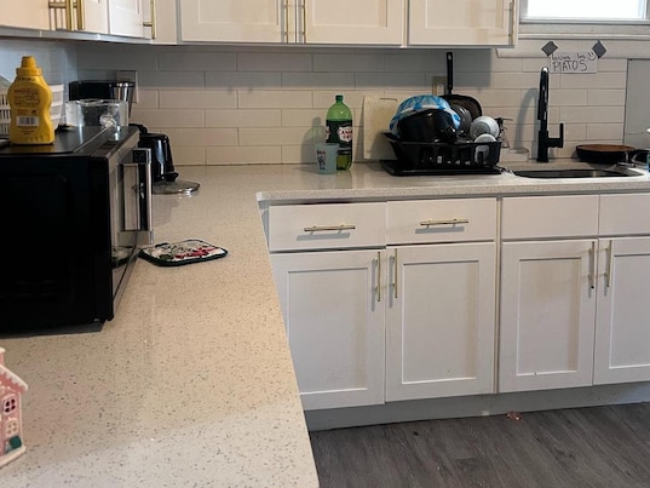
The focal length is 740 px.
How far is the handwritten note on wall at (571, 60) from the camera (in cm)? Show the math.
Edges: (549, 63), (598, 61)
True size ≈ 21.7 cm
Size in the image = √((598 - 549)² + (63 - 61)²) = 49 px
Depth = focal length · true size / size in the image = 740 · 21.7 / 49 = 327.7 cm
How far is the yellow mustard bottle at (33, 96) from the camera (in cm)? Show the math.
Edges: (28, 56), (32, 147)
True size ≈ 16.5 cm
Size in the image = √((32 - 28)² + (147 - 56)²) = 91 px
Depth = focal length · true size / size in the image = 740 · 16.5 / 91 = 134.2 cm
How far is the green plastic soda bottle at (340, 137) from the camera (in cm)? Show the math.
Edges: (339, 94), (338, 171)
True size ≈ 30.2 cm
Size in the image = √((339 - 338)² + (171 - 94)²) = 77 px
Depth = focal length · true size / size in the image = 740 · 30.2 / 77 = 290.2 cm
